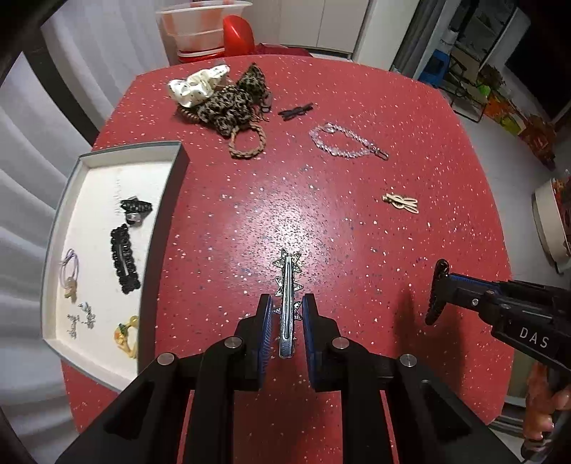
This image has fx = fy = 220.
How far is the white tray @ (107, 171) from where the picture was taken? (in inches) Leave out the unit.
9.2
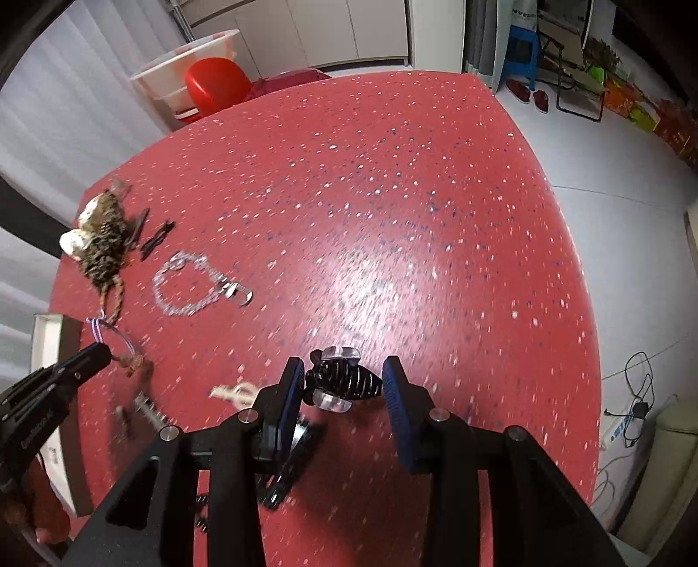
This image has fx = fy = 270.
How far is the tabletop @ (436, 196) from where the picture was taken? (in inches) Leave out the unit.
7.3
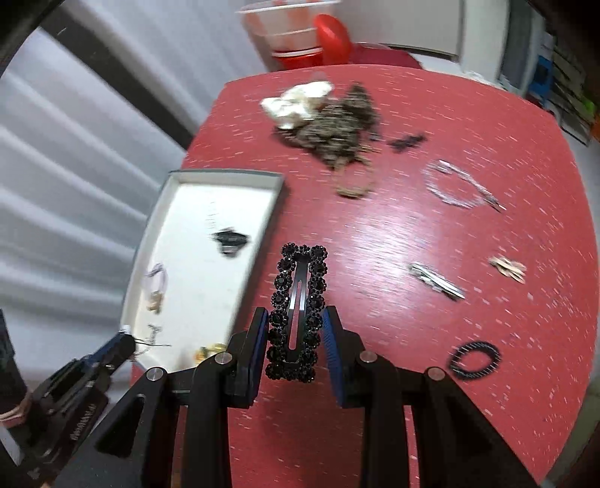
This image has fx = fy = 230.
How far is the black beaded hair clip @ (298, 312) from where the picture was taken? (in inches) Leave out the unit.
4.7
